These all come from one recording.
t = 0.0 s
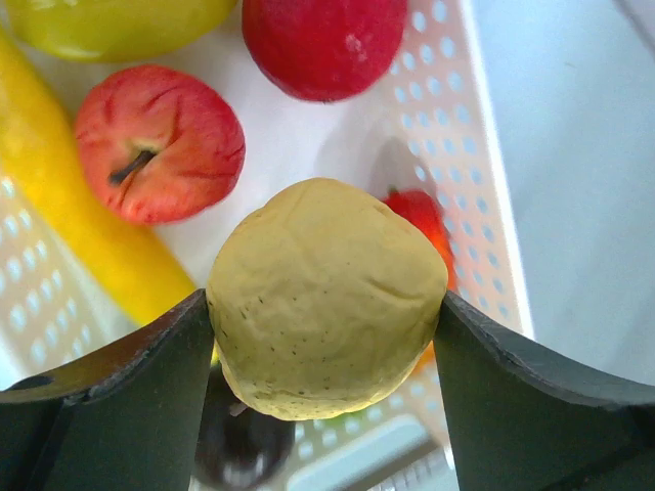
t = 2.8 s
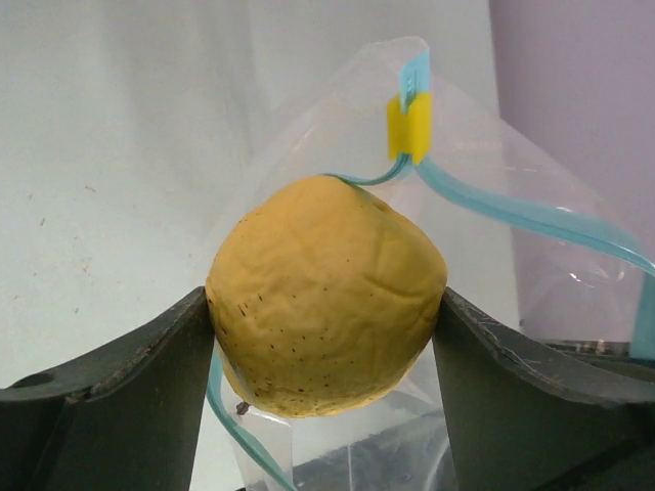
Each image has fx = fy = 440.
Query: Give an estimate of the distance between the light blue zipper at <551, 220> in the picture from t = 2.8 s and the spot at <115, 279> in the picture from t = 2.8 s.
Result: The distance separating the light blue zipper at <551, 220> in the picture from t = 2.8 s and the spot at <115, 279> in the picture from t = 2.8 s is roughly 0.589 meters.
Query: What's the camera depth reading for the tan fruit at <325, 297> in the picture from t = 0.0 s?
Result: The image puts the tan fruit at <325, 297> in the picture from t = 0.0 s at a depth of 0.111 meters.
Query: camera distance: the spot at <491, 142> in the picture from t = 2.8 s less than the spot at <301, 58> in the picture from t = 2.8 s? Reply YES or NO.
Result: NO
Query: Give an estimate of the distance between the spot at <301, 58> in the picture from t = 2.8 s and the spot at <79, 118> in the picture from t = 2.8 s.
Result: The estimated distance from the spot at <79, 118> in the picture from t = 2.8 s to the spot at <301, 58> in the picture from t = 2.8 s is 0.217 meters.
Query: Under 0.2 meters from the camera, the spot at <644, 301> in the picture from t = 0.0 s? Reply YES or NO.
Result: NO
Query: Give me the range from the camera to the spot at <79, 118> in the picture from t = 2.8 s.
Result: Looking through the camera, the spot at <79, 118> in the picture from t = 2.8 s is about 0.309 meters away.
